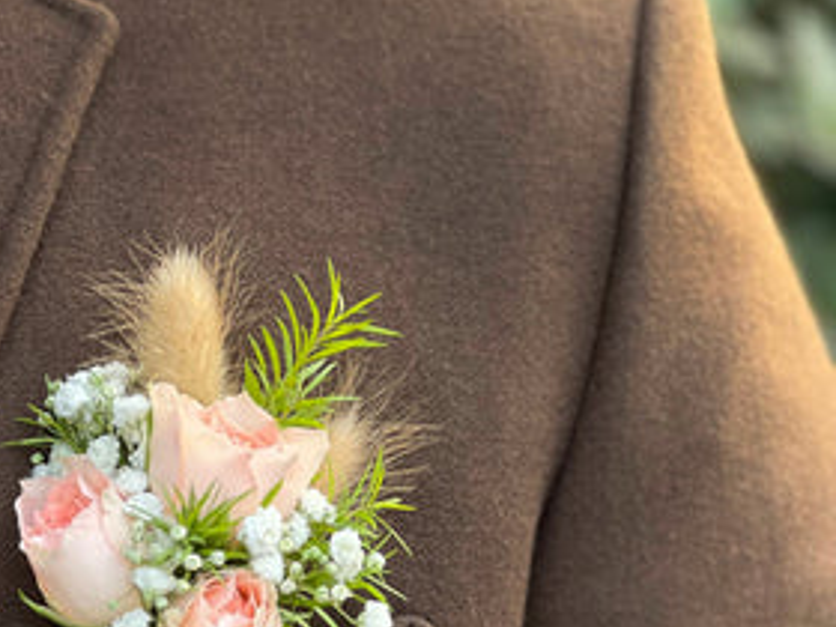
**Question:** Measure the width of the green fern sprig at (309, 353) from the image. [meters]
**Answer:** 0.025

